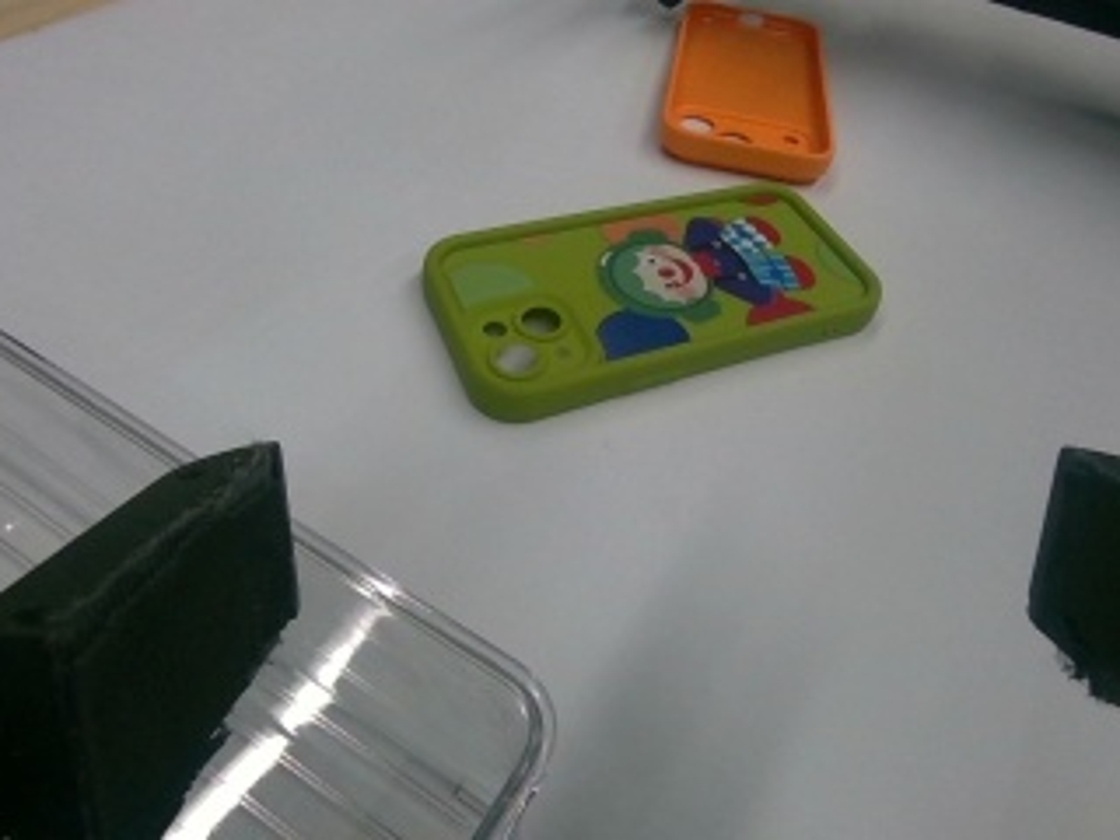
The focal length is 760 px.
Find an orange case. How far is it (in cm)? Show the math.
Pixel: (747, 113)
Edges: (670, 76), (828, 106)
Apparent span = √((828 − 670)² + (106 − 76)²) = 161 px
Actual span ≈ 7.7 cm
Depth = focal length × actual span ÷ apparent span = 760 × 7.7 ÷ 161 = 36.3 cm
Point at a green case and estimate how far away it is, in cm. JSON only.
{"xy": [596, 306], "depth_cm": 24.5}
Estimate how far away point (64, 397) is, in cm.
21.3
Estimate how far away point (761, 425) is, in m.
0.24
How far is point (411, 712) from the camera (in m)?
0.17
